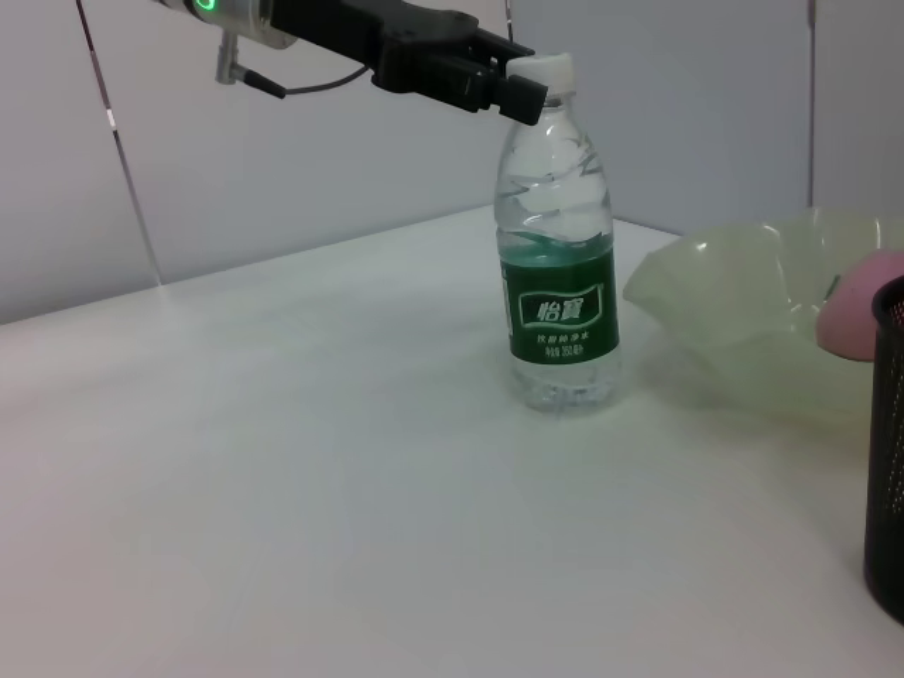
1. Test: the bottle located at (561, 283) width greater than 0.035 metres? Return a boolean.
true
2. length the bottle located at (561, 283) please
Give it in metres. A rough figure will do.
around 0.17 metres
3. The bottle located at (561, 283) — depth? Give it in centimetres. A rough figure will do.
It's roughly 42 centimetres from the lens.
